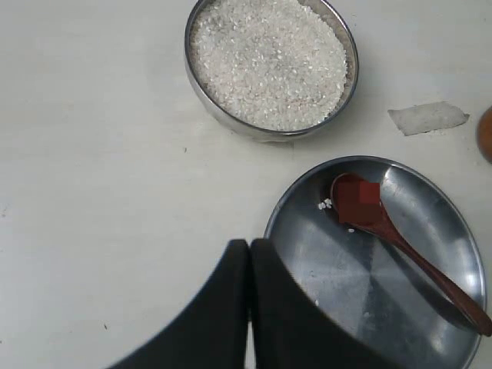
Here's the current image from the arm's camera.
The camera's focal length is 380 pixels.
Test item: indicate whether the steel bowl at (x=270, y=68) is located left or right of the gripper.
I'm going with right.
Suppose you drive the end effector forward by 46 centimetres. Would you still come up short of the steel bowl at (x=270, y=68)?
No
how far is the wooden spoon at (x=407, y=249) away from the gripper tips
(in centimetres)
roughly 24 centimetres
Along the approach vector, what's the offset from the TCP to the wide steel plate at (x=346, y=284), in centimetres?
The wide steel plate at (x=346, y=284) is 16 centimetres ahead.
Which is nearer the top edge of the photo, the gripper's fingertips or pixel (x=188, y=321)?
The gripper's fingertips are closer to the top edge than pixel (x=188, y=321).
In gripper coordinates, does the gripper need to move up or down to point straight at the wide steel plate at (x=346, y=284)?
In the tool frame, pointing straight at the wide steel plate at (x=346, y=284) requires the gripper to move down.
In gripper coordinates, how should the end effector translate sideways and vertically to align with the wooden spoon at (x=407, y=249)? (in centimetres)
The alignment correction needed for the wooden spoon at (x=407, y=249) in the gripper frame is 13 centimetres right and 10 centimetres down.
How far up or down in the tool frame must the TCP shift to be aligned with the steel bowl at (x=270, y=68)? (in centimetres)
The TCP, moving up or down in gripper coordinates to center on the steel bowl at (x=270, y=68), needs to go 4 centimetres up.
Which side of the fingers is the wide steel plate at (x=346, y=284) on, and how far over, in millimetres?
About 83 millimetres right, I think.
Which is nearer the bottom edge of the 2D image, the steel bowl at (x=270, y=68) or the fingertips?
The fingertips are closer to the bottom edge than the steel bowl at (x=270, y=68).
